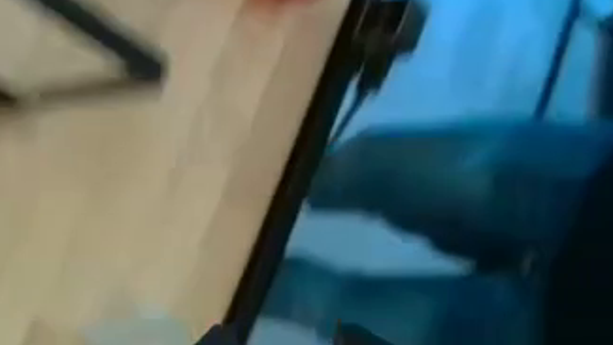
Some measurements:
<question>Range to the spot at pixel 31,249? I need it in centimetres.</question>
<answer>35.5</answer>
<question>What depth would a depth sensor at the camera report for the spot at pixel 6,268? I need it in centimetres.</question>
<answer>34.5</answer>
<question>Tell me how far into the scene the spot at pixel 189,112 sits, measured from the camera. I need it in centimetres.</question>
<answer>43.4</answer>
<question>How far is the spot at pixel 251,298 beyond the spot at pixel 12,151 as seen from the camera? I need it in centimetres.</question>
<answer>13.3</answer>
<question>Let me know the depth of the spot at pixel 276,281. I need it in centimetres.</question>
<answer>50.1</answer>
